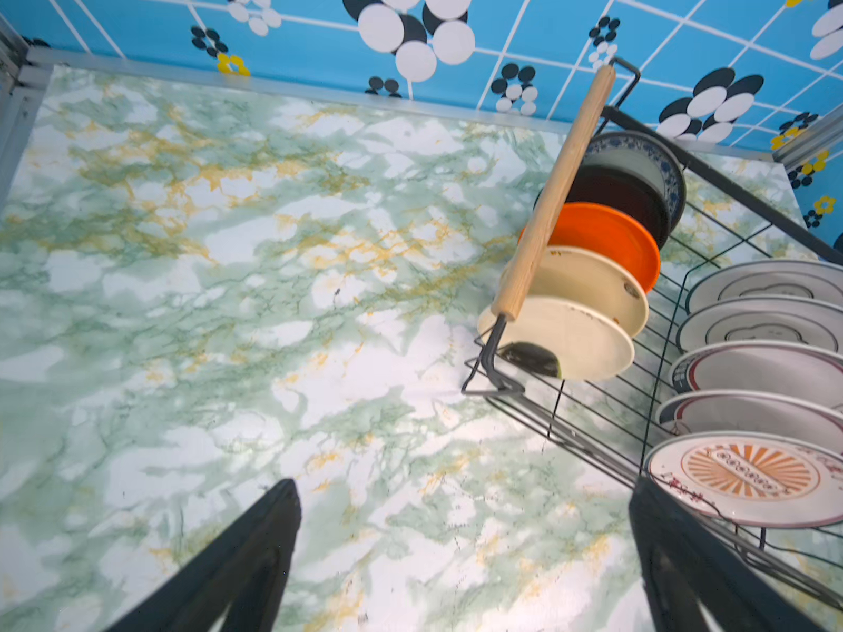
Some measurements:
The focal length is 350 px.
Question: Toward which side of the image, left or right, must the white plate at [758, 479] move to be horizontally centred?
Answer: left

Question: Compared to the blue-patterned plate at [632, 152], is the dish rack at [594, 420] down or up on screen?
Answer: down

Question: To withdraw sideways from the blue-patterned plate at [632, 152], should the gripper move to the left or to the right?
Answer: left

